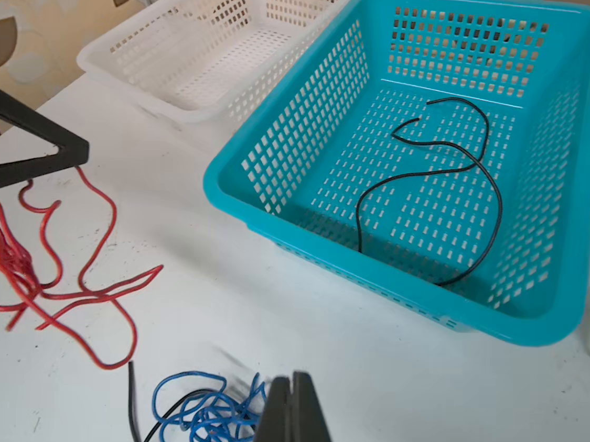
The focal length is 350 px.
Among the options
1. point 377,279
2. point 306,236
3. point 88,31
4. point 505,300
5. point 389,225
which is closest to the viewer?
point 377,279

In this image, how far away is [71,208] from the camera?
0.44m

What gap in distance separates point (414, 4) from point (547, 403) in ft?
1.29

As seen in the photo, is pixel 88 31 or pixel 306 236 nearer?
pixel 306 236

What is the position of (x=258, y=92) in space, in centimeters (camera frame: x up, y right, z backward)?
(13.6, -4.0, -38.7)

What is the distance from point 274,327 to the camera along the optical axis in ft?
1.05

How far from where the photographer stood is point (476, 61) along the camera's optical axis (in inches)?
16.30

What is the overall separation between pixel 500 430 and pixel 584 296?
0.381ft

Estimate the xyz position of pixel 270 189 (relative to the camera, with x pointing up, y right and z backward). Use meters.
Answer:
(0.030, -0.024, -0.348)

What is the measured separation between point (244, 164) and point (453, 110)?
28.1 cm

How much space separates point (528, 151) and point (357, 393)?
0.28 meters

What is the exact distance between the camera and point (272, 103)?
33.0 centimetres

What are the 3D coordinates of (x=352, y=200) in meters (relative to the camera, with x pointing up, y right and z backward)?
(0.021, 0.062, -0.382)

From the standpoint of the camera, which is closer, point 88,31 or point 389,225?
point 389,225

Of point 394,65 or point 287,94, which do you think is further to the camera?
point 394,65

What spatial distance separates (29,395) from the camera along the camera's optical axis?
1.038 ft

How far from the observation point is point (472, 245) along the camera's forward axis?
1.087ft

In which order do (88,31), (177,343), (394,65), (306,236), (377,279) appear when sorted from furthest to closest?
1. (88,31)
2. (394,65)
3. (177,343)
4. (306,236)
5. (377,279)

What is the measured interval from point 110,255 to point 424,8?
17.75 inches

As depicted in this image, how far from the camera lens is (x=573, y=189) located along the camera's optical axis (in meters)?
0.23

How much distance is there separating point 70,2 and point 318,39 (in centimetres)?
54.4

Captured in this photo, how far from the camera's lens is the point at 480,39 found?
0.40 meters

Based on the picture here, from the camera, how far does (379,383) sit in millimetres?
284
